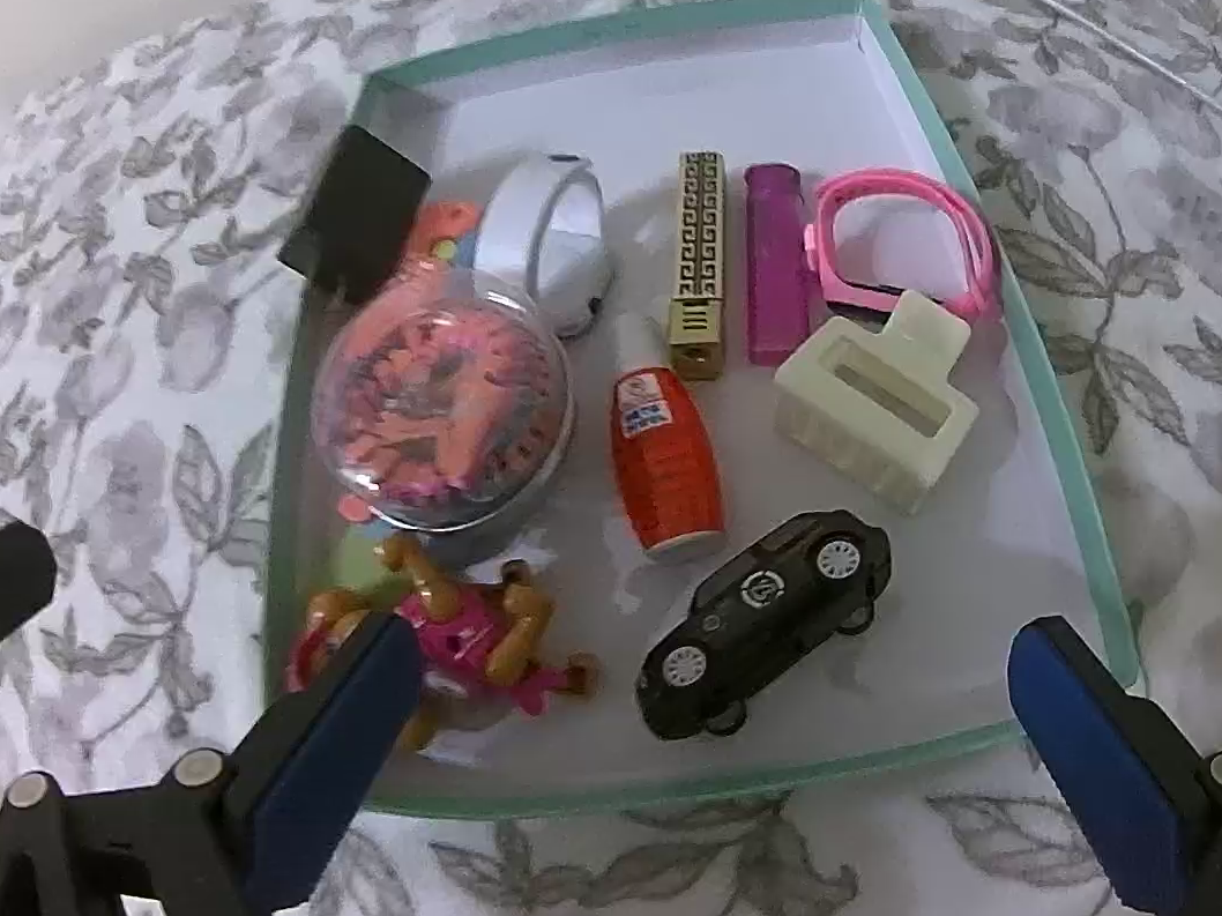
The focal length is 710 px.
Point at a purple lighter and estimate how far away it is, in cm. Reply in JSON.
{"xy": [772, 259], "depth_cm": 22.8}
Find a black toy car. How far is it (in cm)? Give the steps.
Pixel: (765, 619)
Opposite edges: (641, 718), (881, 529)
Apparent size = √((881 − 641)² + (718 − 529)²) = 305 px
Actual size ≈ 7.2 cm
Distance from the camera = focal length × actual size ÷ apparent size = 710 × 7.2 ÷ 305 = 16.8 cm
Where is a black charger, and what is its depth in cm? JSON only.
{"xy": [356, 224], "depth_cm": 21.1}
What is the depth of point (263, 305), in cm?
25.3
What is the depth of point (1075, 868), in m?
0.15
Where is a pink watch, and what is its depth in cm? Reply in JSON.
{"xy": [909, 238], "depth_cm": 24.1}
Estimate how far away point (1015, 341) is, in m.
0.20
